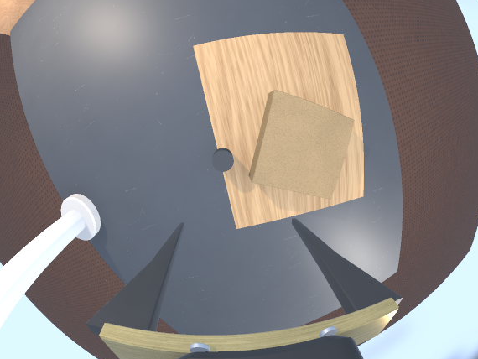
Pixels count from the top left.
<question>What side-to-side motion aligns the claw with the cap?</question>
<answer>The left-right offset of the cap with respect to the end effector is 9 millimetres left.</answer>
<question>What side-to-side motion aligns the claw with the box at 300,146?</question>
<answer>The left-right offset of the box with respect to the end effector is 93 millimetres right.</answer>
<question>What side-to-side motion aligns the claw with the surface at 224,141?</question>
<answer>The left-right offset of the surface at 224,141 with respect to the end effector is 6 millimetres left.</answer>
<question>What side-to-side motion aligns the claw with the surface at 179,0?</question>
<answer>The left-right offset of the surface at 179,0 with respect to the end effector is 74 millimetres left.</answer>
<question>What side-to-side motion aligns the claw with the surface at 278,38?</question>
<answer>The left-right offset of the surface at 278,38 with respect to the end effector is 73 millimetres right.</answer>
